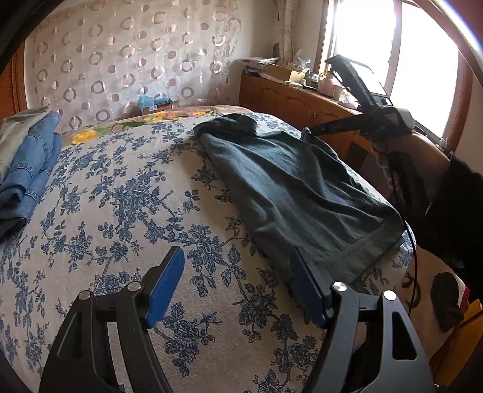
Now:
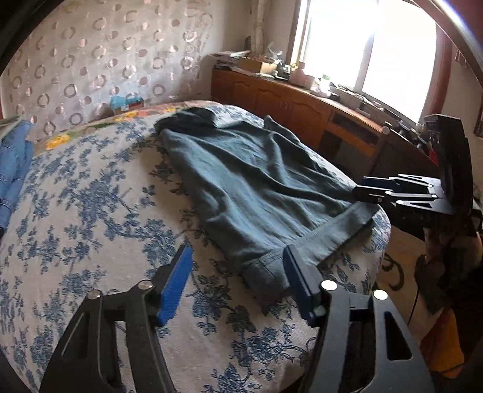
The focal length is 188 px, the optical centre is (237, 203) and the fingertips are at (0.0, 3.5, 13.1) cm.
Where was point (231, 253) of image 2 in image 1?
[279, 263]
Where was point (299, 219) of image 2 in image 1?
[338, 233]
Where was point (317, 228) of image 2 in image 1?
[355, 243]
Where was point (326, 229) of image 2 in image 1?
[363, 243]
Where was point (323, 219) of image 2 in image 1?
[360, 234]
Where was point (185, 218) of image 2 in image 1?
[231, 226]
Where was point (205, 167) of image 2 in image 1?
[251, 176]
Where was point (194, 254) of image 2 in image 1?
[241, 262]
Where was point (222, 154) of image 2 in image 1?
[266, 164]
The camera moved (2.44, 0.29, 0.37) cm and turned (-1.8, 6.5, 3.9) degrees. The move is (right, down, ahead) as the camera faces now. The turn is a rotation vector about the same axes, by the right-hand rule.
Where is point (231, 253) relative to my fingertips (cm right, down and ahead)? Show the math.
Match in image 1: (279, 263)
Lens distortion: too large to triangulate
Depth by eye ≈ 13.8 cm
Right of the camera = (x - centre x) * depth / focal length = (231 - 237) * 13.8 / 188 = -0.4 cm
Down from the camera = (y - centre y) * depth / focal length = (253 - 203) * 13.8 / 188 = 3.7 cm
From the fingertips = (right, down, depth) - fingertips = (-0.4, 3.7, 13.8) - (0.0, 3.5, 13.1) = (-0.4, 0.2, 0.7) cm
Between the fingers? maybe
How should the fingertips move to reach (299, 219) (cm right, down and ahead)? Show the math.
Match in image 1: (338, 233)
Lens distortion: too large to triangulate
Depth by eye ≈ 17.7 cm
Right of the camera ≈ 6.1 cm
Down from the camera ≈ 1.6 cm
From the fingertips = (right, down, depth) - fingertips = (6.1, 1.6, 17.7) - (0.0, 3.5, 13.1) = (6.1, -1.9, 4.6) cm
Between the fingers? no
